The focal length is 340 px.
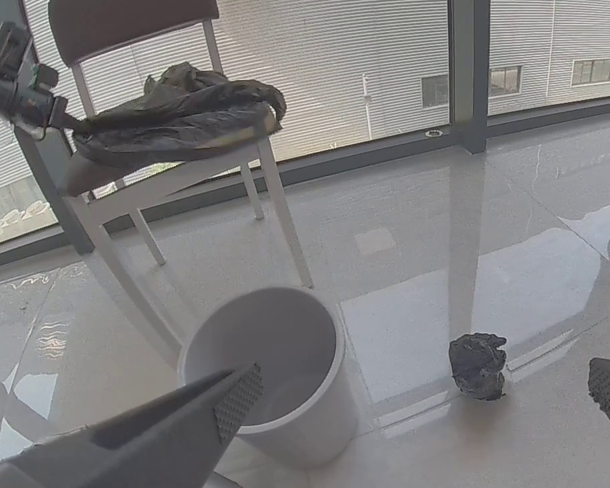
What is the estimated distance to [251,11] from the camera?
969 millimetres

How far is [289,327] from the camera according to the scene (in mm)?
591

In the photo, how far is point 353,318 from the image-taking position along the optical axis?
0.756m

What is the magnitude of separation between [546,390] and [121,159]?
0.817 meters

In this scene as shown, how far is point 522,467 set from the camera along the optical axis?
42.3 cm

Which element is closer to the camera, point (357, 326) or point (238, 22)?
point (357, 326)

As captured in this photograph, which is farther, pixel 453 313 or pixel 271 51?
pixel 271 51

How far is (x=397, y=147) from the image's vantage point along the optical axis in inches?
47.47

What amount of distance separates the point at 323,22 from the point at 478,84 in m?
0.573

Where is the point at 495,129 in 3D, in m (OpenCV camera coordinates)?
(0.748, -0.461, 1.178)

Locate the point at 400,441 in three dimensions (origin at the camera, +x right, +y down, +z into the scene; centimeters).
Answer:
(14.0, 33.8, 53.5)

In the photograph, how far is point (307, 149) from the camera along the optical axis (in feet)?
4.176

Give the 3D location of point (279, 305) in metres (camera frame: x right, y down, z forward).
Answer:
(-0.042, 0.097, 0.562)

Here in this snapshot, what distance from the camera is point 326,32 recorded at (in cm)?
102.0

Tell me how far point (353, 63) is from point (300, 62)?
0.606ft

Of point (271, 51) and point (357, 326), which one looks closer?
point (357, 326)

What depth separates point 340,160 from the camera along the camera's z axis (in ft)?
3.999

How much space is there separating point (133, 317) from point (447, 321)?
2.583 ft

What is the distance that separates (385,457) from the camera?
52.5 cm

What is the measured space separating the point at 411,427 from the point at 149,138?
2.112ft

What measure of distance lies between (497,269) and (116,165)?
2.613ft
